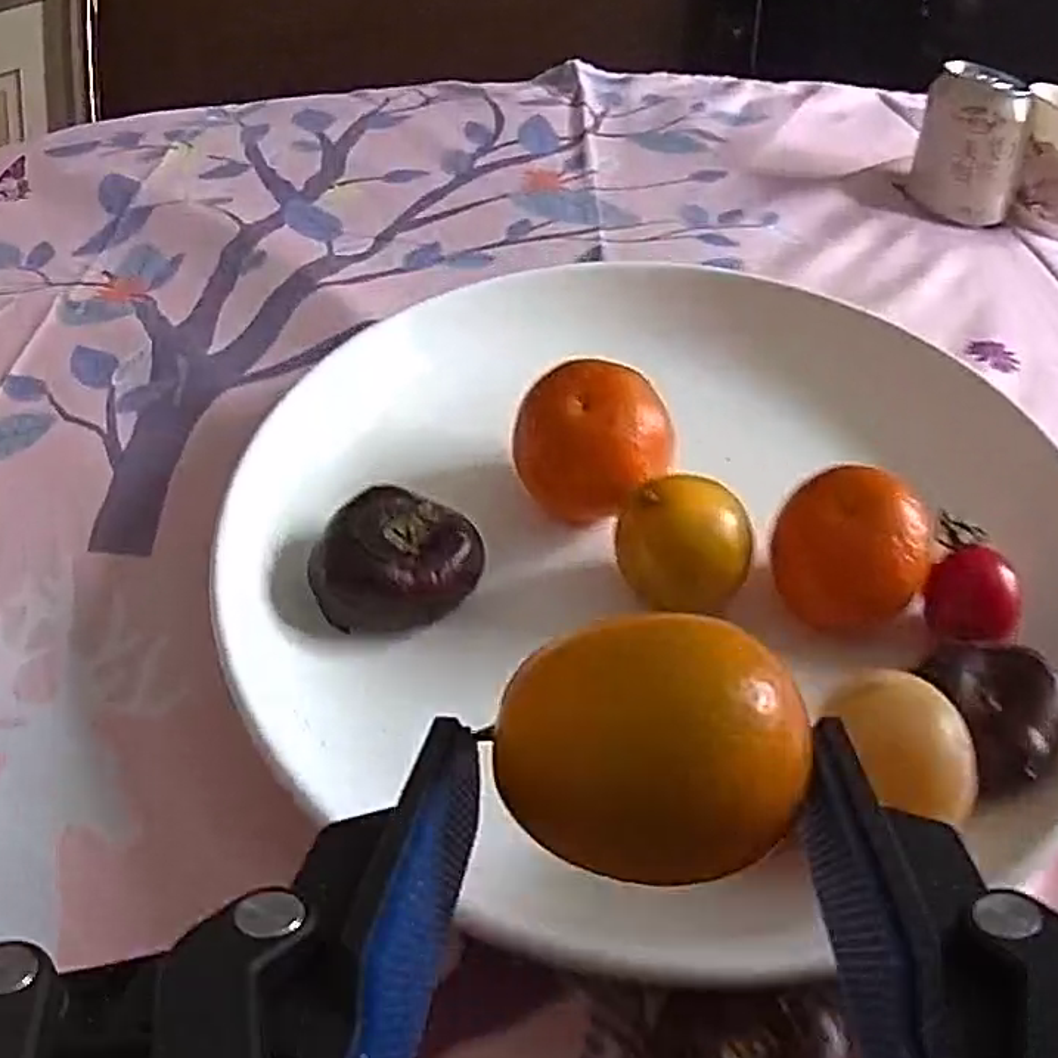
1. For a two-finger grasp, how wide is the dark fruit at pixel <397, 557>?
About 4.2 cm.
2. Depth comparison between the white plate and the can at pixel <971, 137>: which is farther?
The can.
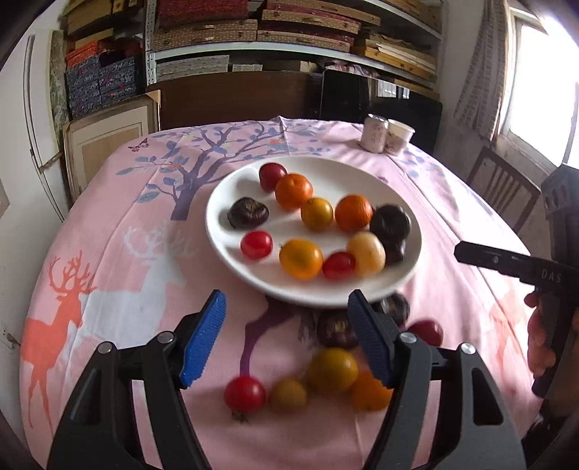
3. For a two-finger grasp, how wide is the small red tomato at pixel <338, 266>?
About 3.0 cm.
4. Depth comparison between the white plate and the small red tomato at pixel <338, 266>: which is farther?
The white plate.
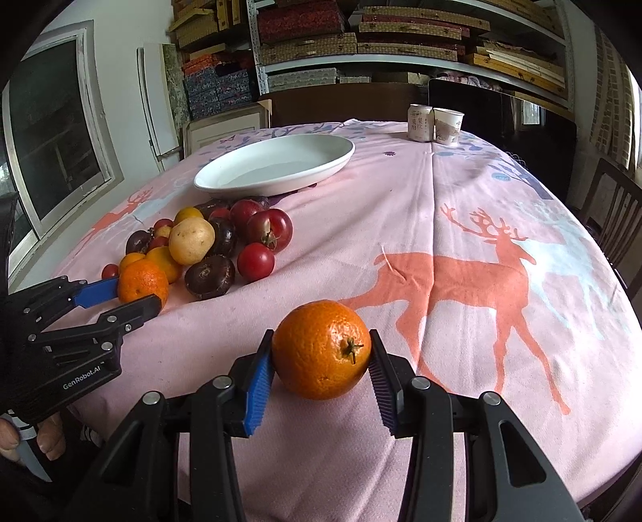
5. Depth comparison between the dark purple fruit at pixel <210, 278> and the can: which is farther?
The can.
